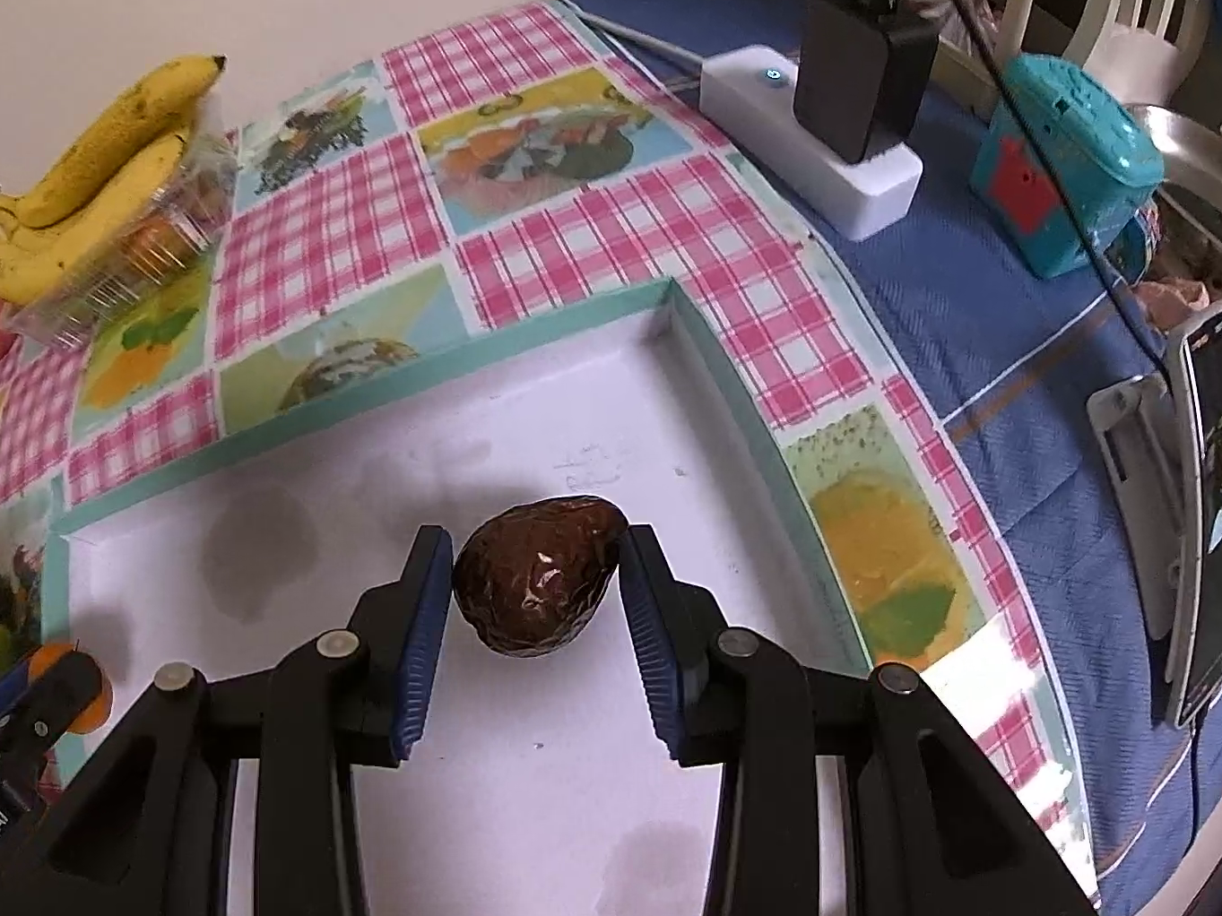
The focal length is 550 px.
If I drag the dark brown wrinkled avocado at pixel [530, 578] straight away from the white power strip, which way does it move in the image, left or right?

left

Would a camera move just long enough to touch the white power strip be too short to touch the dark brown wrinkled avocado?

no

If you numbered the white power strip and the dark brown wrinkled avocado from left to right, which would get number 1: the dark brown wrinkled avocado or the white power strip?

the dark brown wrinkled avocado

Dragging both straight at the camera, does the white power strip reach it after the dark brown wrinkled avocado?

yes

